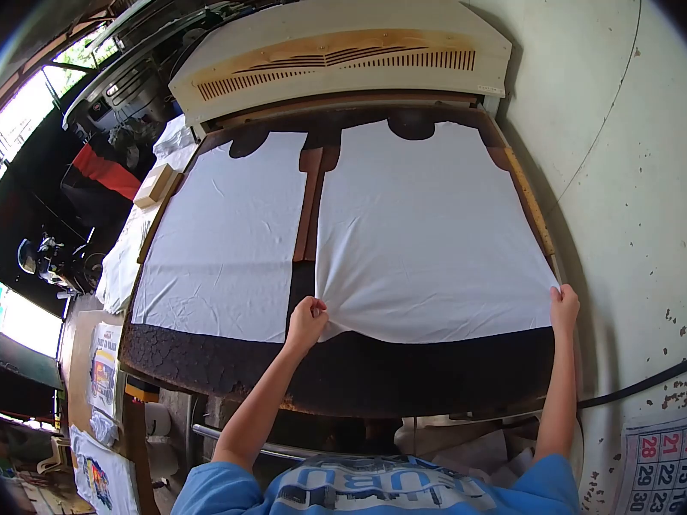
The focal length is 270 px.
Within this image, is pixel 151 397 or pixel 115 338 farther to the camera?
pixel 115 338

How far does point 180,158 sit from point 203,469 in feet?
5.815

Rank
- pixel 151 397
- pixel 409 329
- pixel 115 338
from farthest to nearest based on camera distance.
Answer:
pixel 115 338 → pixel 151 397 → pixel 409 329

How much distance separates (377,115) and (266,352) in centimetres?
85.7

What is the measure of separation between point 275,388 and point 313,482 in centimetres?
16.9

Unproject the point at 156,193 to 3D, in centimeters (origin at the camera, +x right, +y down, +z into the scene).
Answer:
(-113.2, -40.0, 127.0)

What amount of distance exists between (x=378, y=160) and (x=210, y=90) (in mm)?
820

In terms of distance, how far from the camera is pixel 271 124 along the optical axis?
37.20 inches

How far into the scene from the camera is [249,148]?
0.884 meters

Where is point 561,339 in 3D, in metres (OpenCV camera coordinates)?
(0.398, 0.143, 0.341)

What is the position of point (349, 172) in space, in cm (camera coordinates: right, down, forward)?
(1.5, -24.7, 73.8)

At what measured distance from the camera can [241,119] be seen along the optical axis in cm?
108.3

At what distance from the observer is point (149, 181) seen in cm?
128.0

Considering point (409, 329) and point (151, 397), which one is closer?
point (409, 329)

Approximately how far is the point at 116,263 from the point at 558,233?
1864 millimetres

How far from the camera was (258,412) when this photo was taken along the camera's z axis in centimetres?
33.1

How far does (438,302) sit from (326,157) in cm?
54.0

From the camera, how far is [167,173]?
1.325 m

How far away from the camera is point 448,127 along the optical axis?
800 mm

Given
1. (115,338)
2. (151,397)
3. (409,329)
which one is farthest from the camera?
(115,338)

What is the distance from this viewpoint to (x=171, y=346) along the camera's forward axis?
1.827ft

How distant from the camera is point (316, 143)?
2.706 ft
